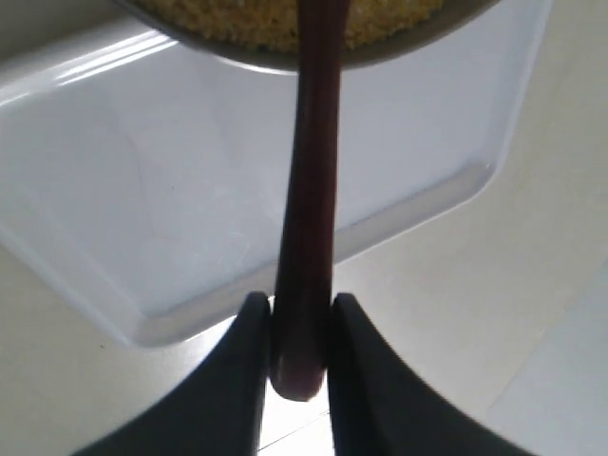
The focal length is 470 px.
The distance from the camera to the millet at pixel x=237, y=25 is 104 mm.
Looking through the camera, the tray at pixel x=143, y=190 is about 204 mm away.
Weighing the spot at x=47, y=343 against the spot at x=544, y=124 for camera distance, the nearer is the spot at x=47, y=343.
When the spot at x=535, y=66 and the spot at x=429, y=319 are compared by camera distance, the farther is the spot at x=429, y=319.
